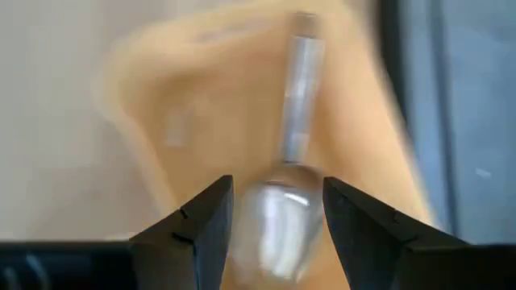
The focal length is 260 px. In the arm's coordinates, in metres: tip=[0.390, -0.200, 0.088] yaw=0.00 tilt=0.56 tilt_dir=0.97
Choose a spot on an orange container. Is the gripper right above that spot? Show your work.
Orange container: pixel (186, 105)
Spot straight below the gripper: (227, 180)
Offset right in the image ≈ -0.032 m
Offset up in the image ≈ 0.055 m
Image right, in the arm's axes = (cos(yaw), sin(yaw)) = (cos(0.00), sin(0.00)) = (1.000, 0.000)
Image up, in the arm's axes = (-sin(yaw), cos(yaw)) = (0.000, 1.000)
Move = offset right * image right + offset up * image up = -0.032 * (1.000, 0.000) + 0.055 * (0.000, 1.000) = (-0.032, 0.055) m
New position = tip + move = (0.390, -0.200) + (-0.032, 0.055) = (0.358, -0.145) m
Length of the move = sqrt((-0.032)^2 + 0.055^2) = 0.064 m
Lined up (within 0.02 m)? 0.064 >= 0.02, so no
